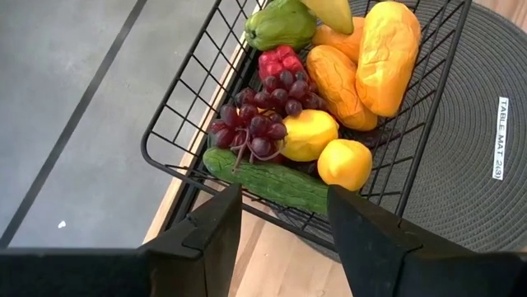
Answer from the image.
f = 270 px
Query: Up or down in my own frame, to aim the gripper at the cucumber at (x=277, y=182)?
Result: Go down.
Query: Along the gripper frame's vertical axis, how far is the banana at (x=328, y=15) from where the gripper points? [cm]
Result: It's 9.7 centimetres up.
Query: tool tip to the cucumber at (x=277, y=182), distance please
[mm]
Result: About 160 millimetres from the cucumber at (x=277, y=182).
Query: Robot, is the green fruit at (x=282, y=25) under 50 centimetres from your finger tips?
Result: yes
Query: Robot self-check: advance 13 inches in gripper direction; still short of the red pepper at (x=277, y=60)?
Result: no
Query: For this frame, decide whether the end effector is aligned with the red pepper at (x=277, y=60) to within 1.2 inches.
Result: no
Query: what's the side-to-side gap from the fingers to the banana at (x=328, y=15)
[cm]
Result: It comes to 6.0 centimetres right.
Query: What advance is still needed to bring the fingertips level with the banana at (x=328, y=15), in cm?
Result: Roughly 23.5 centimetres.
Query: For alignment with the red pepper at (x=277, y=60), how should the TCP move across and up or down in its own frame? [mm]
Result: Shift 3 millimetres right and 48 millimetres up.
